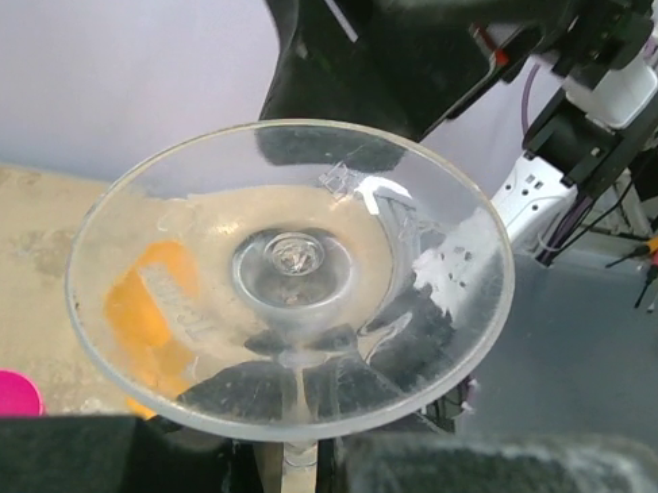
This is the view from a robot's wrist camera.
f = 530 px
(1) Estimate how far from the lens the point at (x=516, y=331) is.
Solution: ~74.7 cm
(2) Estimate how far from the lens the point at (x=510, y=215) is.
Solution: ~51.5 cm
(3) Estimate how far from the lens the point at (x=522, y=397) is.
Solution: ~67.6 cm
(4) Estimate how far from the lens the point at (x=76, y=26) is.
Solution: ~67.1 cm
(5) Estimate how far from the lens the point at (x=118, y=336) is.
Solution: ~6.9 cm
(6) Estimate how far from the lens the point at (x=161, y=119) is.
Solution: ~75.9 cm
